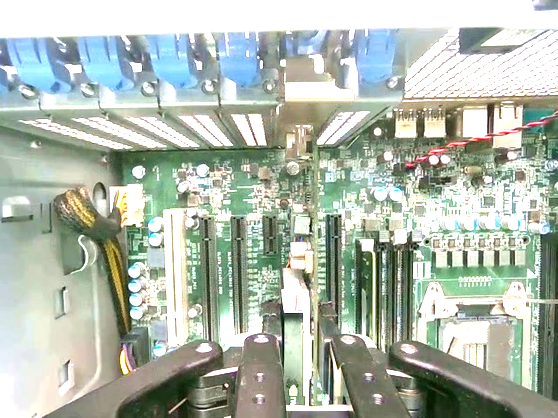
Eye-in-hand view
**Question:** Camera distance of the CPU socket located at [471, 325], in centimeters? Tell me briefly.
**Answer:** Depth: 23 cm.

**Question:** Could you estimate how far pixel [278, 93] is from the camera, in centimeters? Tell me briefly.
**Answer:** Close to 11 cm.

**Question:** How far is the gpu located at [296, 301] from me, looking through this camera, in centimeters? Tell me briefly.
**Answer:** 14 cm from the camera.

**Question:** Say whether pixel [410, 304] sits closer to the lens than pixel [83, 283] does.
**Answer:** No

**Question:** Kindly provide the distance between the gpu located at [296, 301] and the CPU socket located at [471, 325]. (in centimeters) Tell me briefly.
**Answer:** I'd say 15 cm.

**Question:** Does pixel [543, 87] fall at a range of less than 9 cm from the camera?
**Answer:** No

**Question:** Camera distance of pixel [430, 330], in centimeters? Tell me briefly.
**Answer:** I'd say 23 cm.

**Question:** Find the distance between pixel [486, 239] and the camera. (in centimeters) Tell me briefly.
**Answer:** 23 cm or so.

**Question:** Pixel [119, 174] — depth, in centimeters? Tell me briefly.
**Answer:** I'd say 22 cm.

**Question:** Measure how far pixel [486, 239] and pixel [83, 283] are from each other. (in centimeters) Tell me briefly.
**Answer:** Looks like 25 cm.

